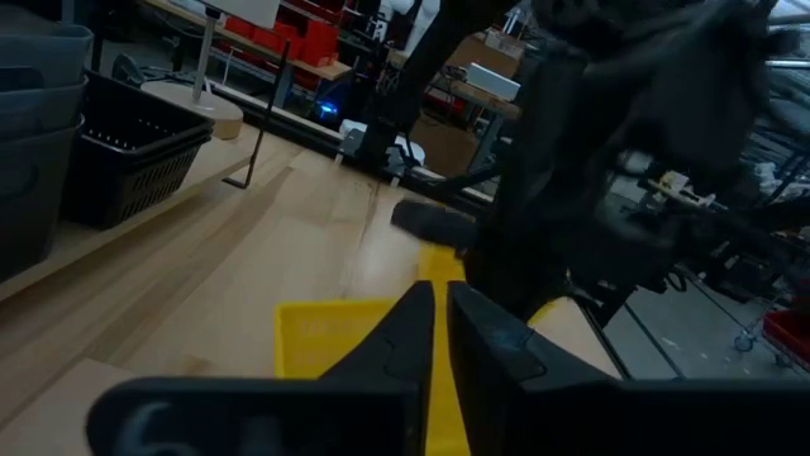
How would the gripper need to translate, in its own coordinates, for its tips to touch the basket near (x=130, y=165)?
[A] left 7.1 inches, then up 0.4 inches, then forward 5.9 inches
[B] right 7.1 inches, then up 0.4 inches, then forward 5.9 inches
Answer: A
